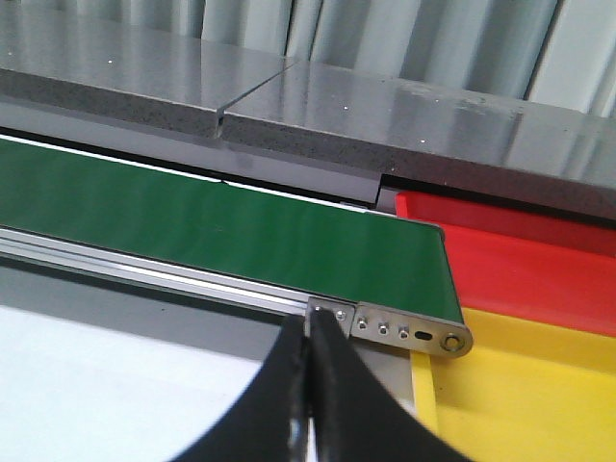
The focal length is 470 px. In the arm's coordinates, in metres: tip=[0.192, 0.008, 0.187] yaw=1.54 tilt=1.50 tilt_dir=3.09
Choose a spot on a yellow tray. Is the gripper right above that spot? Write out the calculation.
Yellow tray: pixel (520, 386)
Spot straight below the gripper: below the image
Gap right in the image ≈ 0.190 m
Gap up in the image ≈ 0.193 m
Image right, in the arm's axes = (cos(yaw), sin(yaw)) = (cos(1.54), sin(1.54)) = (0.031, 1.000)
Image up, in the arm's axes = (-sin(yaw), cos(yaw)) = (-1.000, 0.031)
Move = gap right × image right + gap up × image up = 0.190 × (0.031, 1.000) + 0.193 × (-1.000, 0.031) = (-0.187, 0.196) m
Goal = tip + move = (0.192, 0.008) + (-0.187, 0.196) = (0.005, 0.204) m
Distance to move = √((-0.187)² + 0.196²) = 0.271 m
Lined up (within 0.02 m)? 0.271 ≥ 0.02, so no
